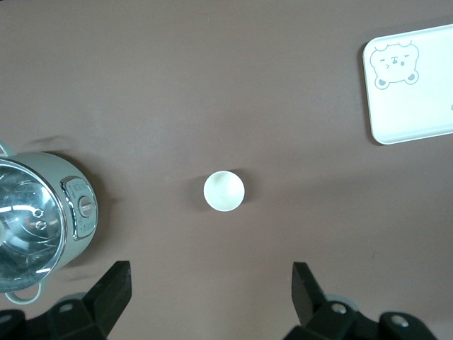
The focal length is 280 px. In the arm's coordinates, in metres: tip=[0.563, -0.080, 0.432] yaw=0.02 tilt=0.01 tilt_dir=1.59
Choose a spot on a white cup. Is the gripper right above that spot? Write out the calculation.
White cup: pixel (224, 190)
Where the gripper would land: (224, 186)
Gap right in the image ~ -0.001 m
Gap up in the image ~ -0.009 m
Image right, in the arm's axes = (cos(yaw), sin(yaw)) = (cos(0.02), sin(0.02)) = (1.000, 0.020)
Image up, in the arm's axes = (-sin(yaw), cos(yaw)) = (-0.020, 1.000)
Move = gap right * image right + gap up * image up = -0.001 * (1.000, 0.020) + (-0.009) * (-0.020, 1.000) = (-0.001, -0.009) m
New position = tip + move = (0.563, -0.080) + (-0.001, -0.009) = (0.562, -0.089) m
Distance to move = sqrt((-0.001)**2 + (-0.009)**2) = 0.009 m
Lined up (within 0.02 m)? 0.009 < 0.02, so yes
